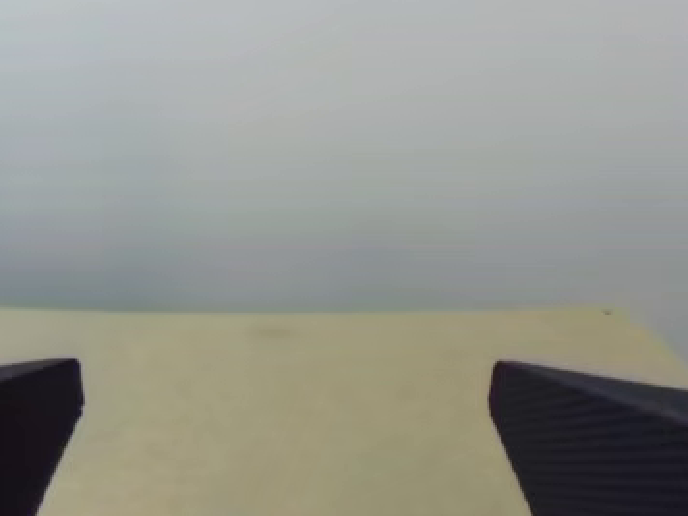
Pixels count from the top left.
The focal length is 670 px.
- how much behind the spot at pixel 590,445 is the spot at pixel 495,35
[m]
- Approximately 0.542 meters.
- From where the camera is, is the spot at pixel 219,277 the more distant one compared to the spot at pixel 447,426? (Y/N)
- Y.
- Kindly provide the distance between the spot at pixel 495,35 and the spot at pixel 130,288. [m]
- That's roughly 0.463 meters.
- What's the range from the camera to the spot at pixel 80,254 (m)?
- It's about 0.676 meters away.
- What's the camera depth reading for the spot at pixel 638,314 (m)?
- Approximately 0.715 meters.
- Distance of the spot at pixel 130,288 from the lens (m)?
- The depth is 0.688 meters.
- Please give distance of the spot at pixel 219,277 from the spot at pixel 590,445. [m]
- Looks like 0.627 meters.
